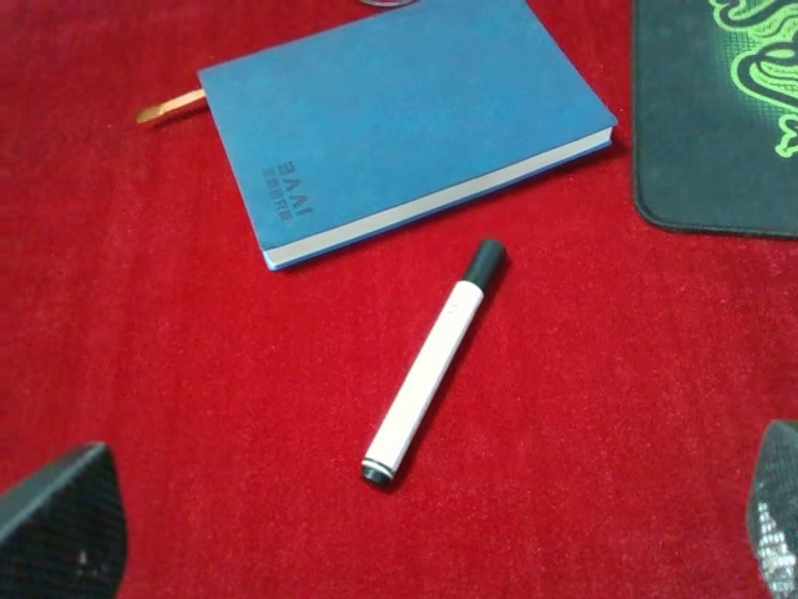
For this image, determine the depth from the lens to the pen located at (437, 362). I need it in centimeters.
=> 39.0
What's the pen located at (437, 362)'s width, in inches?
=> 0.7
